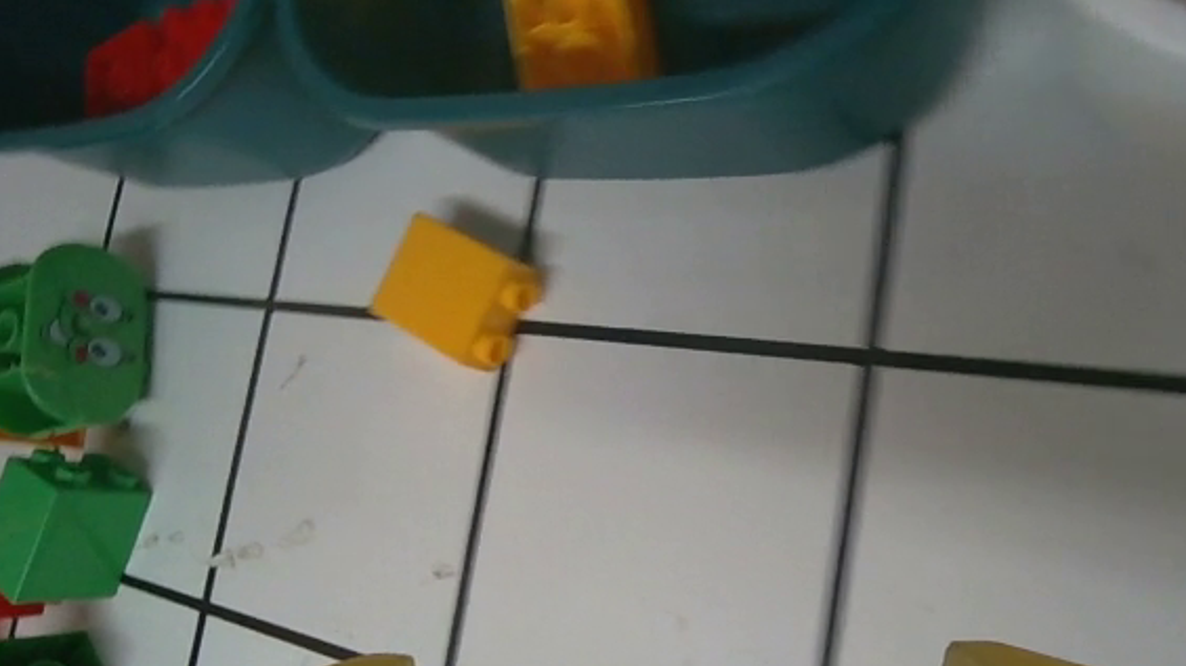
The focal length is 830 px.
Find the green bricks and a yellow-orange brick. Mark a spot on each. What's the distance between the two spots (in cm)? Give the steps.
Green bricks: pixel (68, 517), depth ≈ 26.2 cm
Yellow-orange brick: pixel (460, 290), depth ≈ 22.2 cm
Difference across the image ≈ 15.1 cm
Depth difference = 26.2 - 22.2 = 4.0 cm
Distance = √(difference across the image² + depth difference²) = √(15.1² + 4.0²) = 15.6 cm
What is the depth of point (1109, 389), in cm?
16.6
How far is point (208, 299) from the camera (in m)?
0.29
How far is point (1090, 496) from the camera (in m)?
0.17
